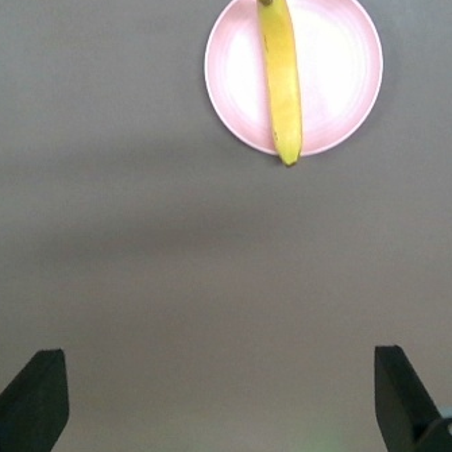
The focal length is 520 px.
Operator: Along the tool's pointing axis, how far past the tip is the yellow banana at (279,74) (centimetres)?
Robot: Roughly 41.0 centimetres.
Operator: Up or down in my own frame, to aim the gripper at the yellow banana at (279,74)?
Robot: In the tool frame, pointing straight at the yellow banana at (279,74) requires the gripper to move up.
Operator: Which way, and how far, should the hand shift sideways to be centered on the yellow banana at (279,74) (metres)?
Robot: Roughly 0.041 metres to the right for the yellow banana at (279,74).
